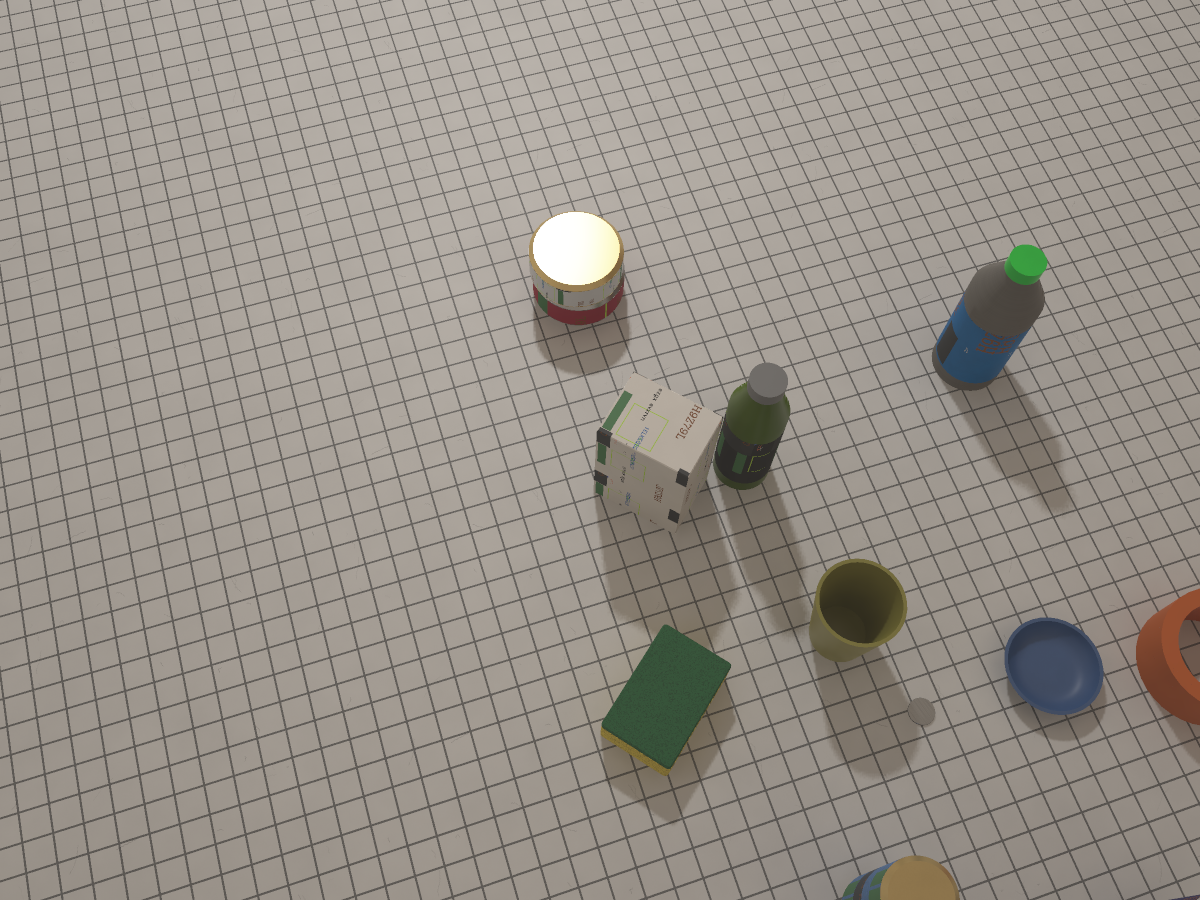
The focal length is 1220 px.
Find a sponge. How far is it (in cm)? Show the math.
Location: (664, 699)
Edge pixels: (631, 754), (699, 645)
Apparent size = √((699 - 631)² + (754 - 645)²) = 128 px
True size ≈ 10.1 cm
Distance from the camera = focal length · true size / apparent size = 1220 · 10.1 / 128 = 96.3 cm
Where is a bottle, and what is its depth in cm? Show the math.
Location: (991, 320)
Edge pixels: (963, 296), (1023, 336)
Apparent size = √((1023 - 963)² + (336 - 296)²) = 72 px
True size ≈ 6.0 cm
Distance from the camera = focal length · true size / apparent size = 1220 · 6.0 / 72 = 101.7 cm
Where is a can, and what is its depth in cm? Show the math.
Location: (576, 258)
Edge pixels: (576, 211), (576, 306)
Apparent size = 306 - 211 = 95 px
True size ≈ 8.8 cm
Distance from the camera = focal length · true size / apparent size = 1220 · 8.8 / 95 = 113.0 cm
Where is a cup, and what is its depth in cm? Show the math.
Location: (856, 609)
Edge pixels: (809, 629), (899, 584)
Apparent size = √((899 - 809)² + (629 - 584)²) = 101 px
True size ≈ 7.9 cm
Distance from the camera = focal length · true size / apparent size = 1220 · 7.9 / 101 = 95.4 cm
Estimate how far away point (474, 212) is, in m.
1.179
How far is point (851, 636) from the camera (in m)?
1.010
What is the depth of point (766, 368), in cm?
93.5
